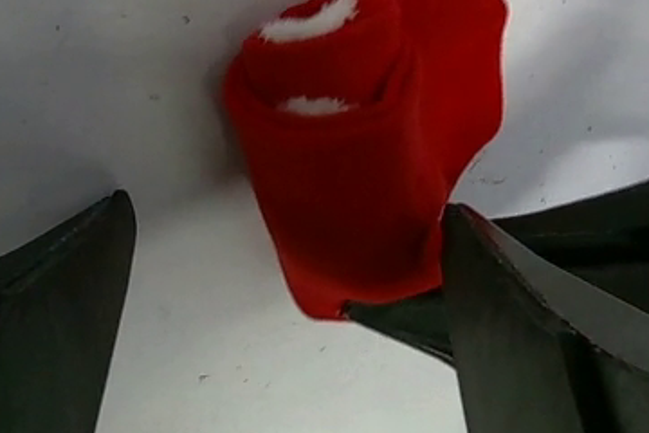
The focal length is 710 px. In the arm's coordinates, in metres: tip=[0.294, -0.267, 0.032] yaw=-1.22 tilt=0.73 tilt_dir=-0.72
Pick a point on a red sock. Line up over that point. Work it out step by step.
Red sock: pixel (361, 118)
Where the gripper would land: (265, 197)
Offset right in the image ≈ 0.016 m
Offset up in the image ≈ 0.021 m
Image right, in the arm's axes = (cos(yaw), sin(yaw)) = (cos(-1.22), sin(-1.22)) = (0.344, -0.939)
Image up, in the arm's axes = (-sin(yaw), cos(yaw)) = (0.939, 0.344)
Move = offset right × image right + offset up × image up = 0.016 × (0.344, -0.939) + 0.021 × (0.939, 0.344) = (0.025, -0.008) m
Goal = tip + move = (0.294, -0.267) + (0.025, -0.008) = (0.319, -0.275) m
Distance to move = √(0.025² + (-0.008)²) = 0.026 m
Lined up to begin with (within 0.02 m)? 0.026 ≥ 0.02, so no
